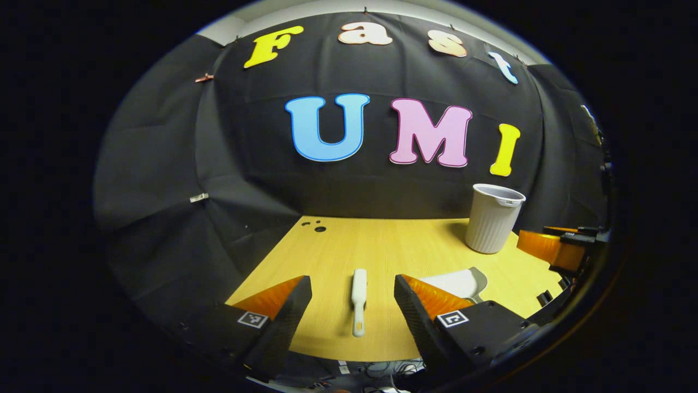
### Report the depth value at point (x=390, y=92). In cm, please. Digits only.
51.1

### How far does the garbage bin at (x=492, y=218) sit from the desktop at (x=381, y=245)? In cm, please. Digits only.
38.5

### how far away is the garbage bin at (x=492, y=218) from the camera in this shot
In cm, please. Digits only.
40.3

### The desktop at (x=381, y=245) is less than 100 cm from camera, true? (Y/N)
Y

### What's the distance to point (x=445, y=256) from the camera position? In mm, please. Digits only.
465

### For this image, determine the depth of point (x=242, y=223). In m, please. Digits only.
0.735

